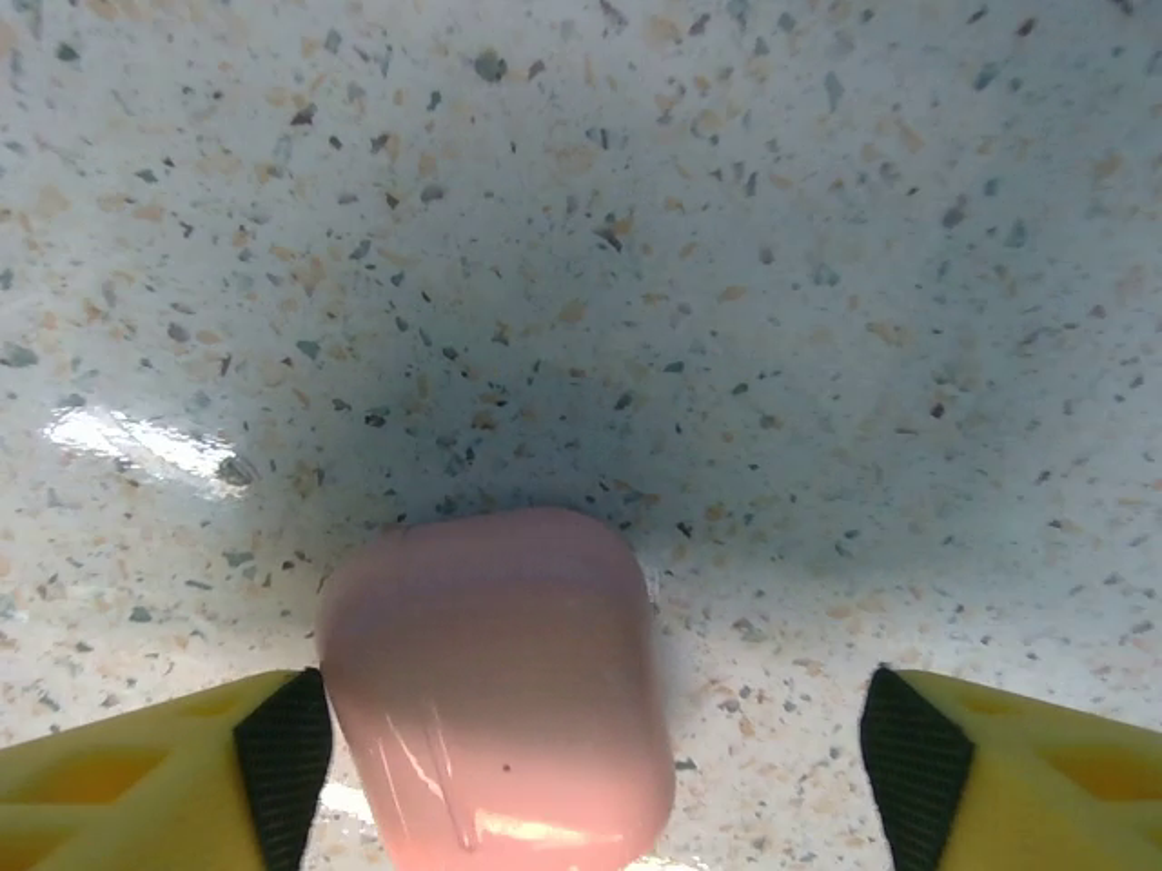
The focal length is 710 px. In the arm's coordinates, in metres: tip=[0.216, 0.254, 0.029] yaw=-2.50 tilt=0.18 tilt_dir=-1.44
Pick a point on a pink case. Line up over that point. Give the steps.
Pink case: pixel (491, 690)
Going straight down, the gripper lands at: (594, 706)
Gap right in the image ≈ -0.013 m
Gap up in the image ≈ 0.005 m
Image right, in the arm's axes = (cos(yaw), sin(yaw)) = (cos(-2.50), sin(-2.50)) = (-0.801, -0.598)
Image up, in the arm's axes = (-sin(yaw), cos(yaw)) = (0.598, -0.801)
Move = gap right * image right + gap up * image up = -0.013 * (-0.801, -0.598) + 0.005 * (0.598, -0.801) = (0.013, 0.004) m
New position = tip + move = (0.216, 0.254) + (0.013, 0.004) = (0.229, 0.258) m
Length of the move = sqrt(0.013^2 + 0.004^2) = 0.014 m
Lined up already (within 0.02 m)? 0.014 < 0.02, so yes
